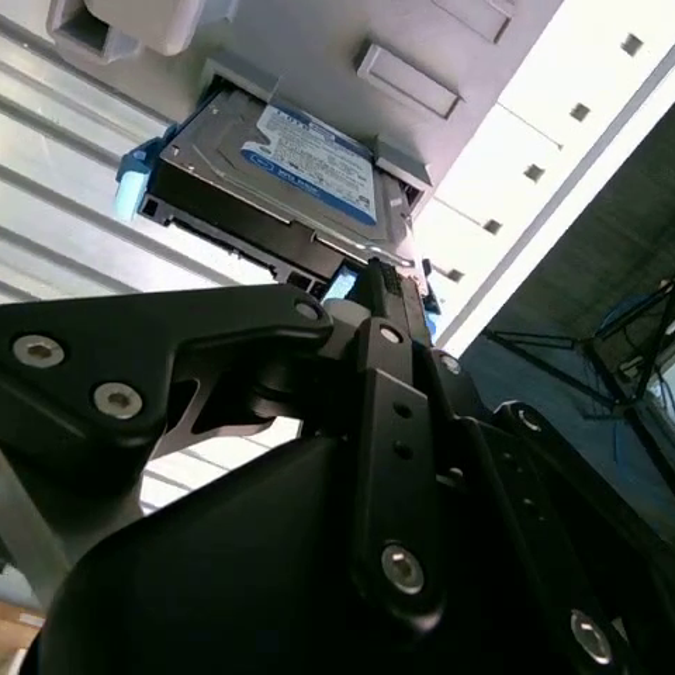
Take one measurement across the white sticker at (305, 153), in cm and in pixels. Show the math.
Actual span ≈ 5.6 cm
Edge pixels: (258, 127), (372, 190)
Apparent span = √((372 - 258)² + (190 - 127)²) = 130 px
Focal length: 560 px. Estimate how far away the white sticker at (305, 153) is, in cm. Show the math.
Distance = focal length × actual span / apparent span = 560 × 5.6 / 130 = 24.1 cm
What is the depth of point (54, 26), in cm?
24.7
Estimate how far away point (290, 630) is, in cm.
6.1
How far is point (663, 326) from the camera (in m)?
1.087
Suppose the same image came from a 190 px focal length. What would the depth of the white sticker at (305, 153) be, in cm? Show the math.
Distance = focal length × actual span / apparent span = 190 × 5.6 / 130 = 8.2 cm
